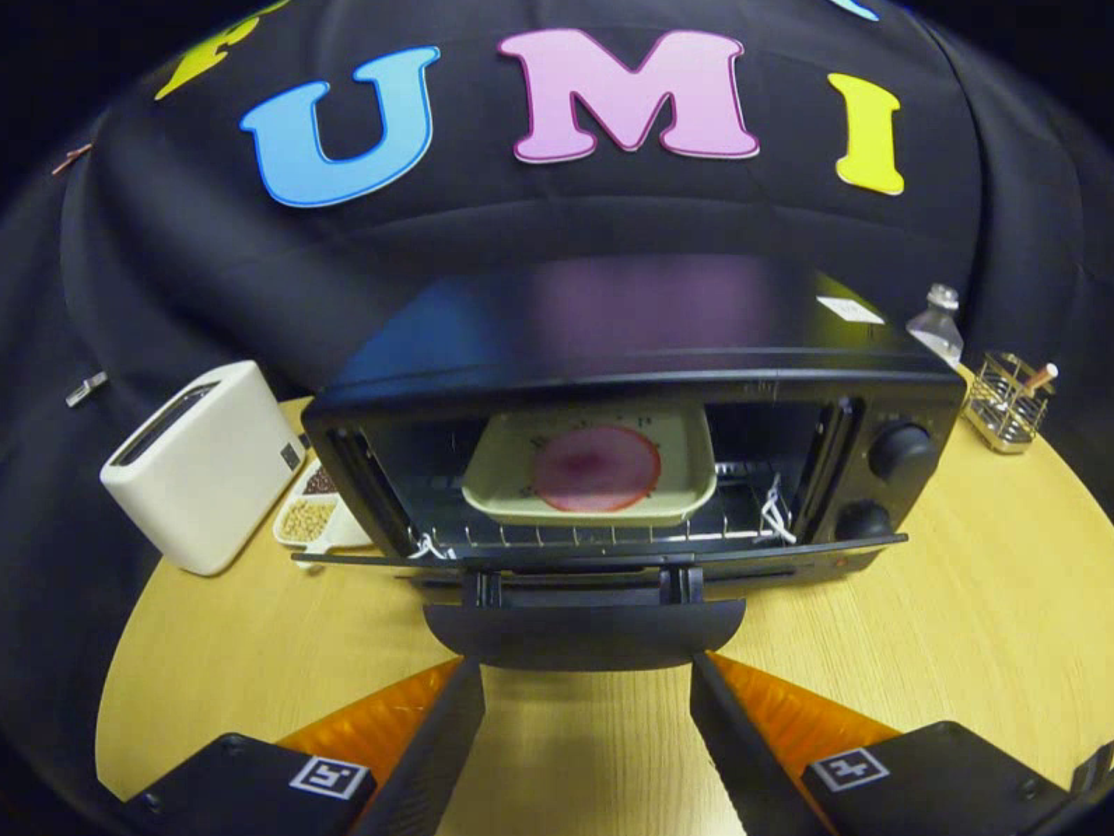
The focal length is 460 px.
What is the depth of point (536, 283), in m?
0.271
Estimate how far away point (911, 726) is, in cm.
18.0
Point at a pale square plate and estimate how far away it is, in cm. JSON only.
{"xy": [512, 488], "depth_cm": 27.6}
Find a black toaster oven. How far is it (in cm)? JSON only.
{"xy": [638, 380], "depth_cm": 15.6}
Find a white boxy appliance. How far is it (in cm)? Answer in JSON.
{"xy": [205, 465], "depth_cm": 29.7}
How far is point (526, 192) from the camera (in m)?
0.508
